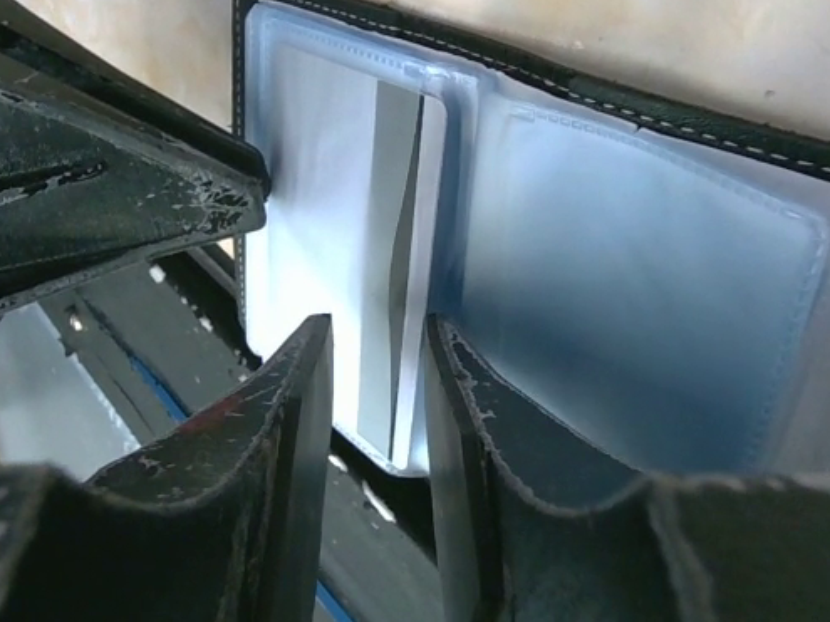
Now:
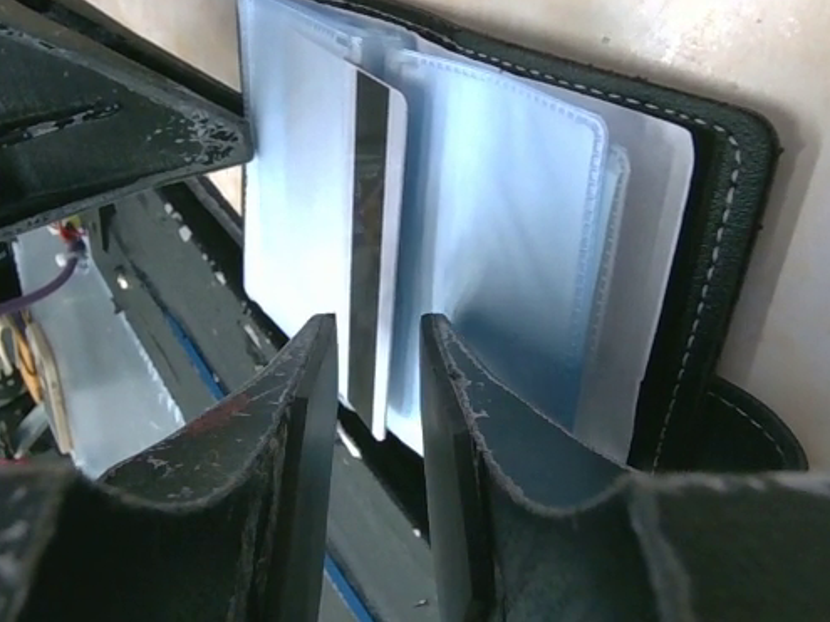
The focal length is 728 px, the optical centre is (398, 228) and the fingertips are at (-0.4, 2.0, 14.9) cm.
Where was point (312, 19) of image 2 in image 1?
[359, 54]
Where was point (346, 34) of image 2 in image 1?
[414, 66]
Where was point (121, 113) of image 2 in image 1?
[106, 175]
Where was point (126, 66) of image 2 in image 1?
[112, 119]
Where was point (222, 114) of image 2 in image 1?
[229, 176]
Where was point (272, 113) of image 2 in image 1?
[289, 153]
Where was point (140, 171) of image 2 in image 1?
[128, 242]
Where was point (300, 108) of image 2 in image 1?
[330, 145]
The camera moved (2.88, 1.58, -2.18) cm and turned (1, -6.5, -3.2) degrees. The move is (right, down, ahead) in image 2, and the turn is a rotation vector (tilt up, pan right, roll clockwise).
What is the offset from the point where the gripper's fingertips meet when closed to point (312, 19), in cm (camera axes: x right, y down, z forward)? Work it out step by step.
Same point in image 1: (359, 54)
Lens distortion: small
With the camera's turn undone = (359, 54) rotated by (-1, 6.5, 3.2) degrees = (451, 68)
Shift in x = 451 - 312 = 139 px
Pixels from centre = 451 - 398 = 53 px
Depth = (focal length * move right - pixels from centre * move ahead) / shift = (728 * 2.88 - 53 * (-2.18)) / 139 = (2096.64 - (-115.54)) / 139 = 2212.18 / 139 = 15.9 cm
Right of the camera = (x - centre x) * depth / focal length = (312 - 398) * 15.9 / 728 = -1.9 cm
Down from the camera = (y - centre y) * depth / focal length = (19 - 228) * 15.9 / 728 = -4.6 cm
From the fingertips = (right, down, depth) - fingertips = (-1.9, -4.6, 15.9) - (-0.4, 2.0, 14.9) = (-1.5, -6.6, 1.0) cm
Would closing now pinch that exact spot? no
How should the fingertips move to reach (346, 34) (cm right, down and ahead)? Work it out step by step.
Same point in image 1: (414, 66)
Lens distortion: small
With the camera's turn undone = (414, 66) rotated by (-1, 6.5, 3.2) degrees = (506, 81)
Shift in x = 506 - 346 = 160 px
Pixels from centre = 506 - 398 = 108 px
Depth = (focal length * move right - pixels from centre * move ahead) / shift = (728 * 2.88 - 108 * (-2.18)) / 160 = (2096.64 - (-235.44)) / 160 = 2332.08 / 160 = 14.6 cm
Right of the camera = (x - centre x) * depth / focal length = (346 - 398) * 14.6 / 728 = -1.0 cm
Down from the camera = (y - centre y) * depth / focal length = (34 - 228) * 14.6 / 728 = -3.9 cm
From the fingertips = (right, down, depth) - fingertips = (-1.0, -3.9, 14.6) - (-0.4, 2.0, 14.9) = (-0.6, -5.9, -0.3) cm
Would closing now pinch that exact spot? no
